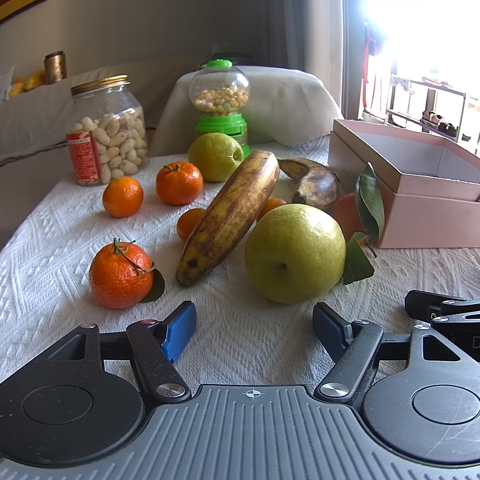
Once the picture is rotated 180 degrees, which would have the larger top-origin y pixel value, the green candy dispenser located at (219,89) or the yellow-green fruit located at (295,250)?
The green candy dispenser.
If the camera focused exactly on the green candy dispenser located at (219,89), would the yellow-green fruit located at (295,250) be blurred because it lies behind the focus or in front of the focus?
In front of the focus.
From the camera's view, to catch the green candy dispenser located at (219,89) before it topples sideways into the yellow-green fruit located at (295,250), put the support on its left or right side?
Right.
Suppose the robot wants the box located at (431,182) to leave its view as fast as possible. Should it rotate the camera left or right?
Left.
